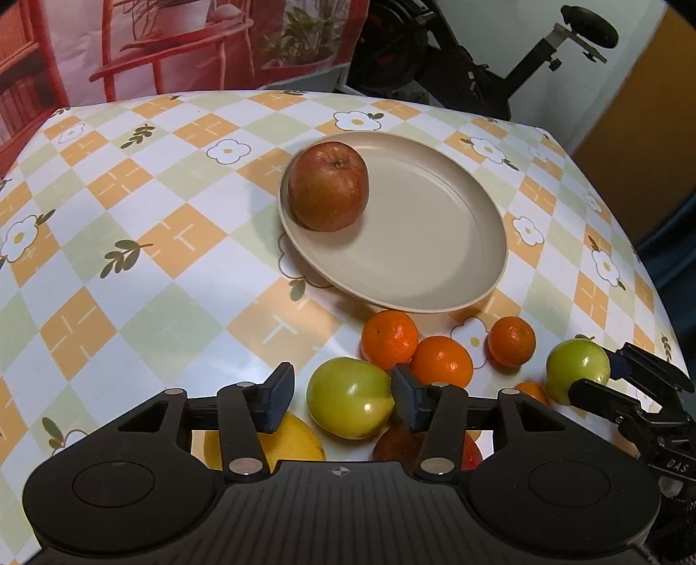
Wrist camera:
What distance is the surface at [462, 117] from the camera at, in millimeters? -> It's roughly 413 mm from the lens.
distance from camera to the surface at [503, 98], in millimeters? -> Depth: 890 mm.
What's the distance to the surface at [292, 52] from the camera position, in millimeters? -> I'd estimate 829 mm.
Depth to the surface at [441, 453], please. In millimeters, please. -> About 64 mm.
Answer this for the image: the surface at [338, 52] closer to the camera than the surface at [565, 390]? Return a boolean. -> false
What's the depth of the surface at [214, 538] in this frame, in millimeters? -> Its depth is about 39 mm.
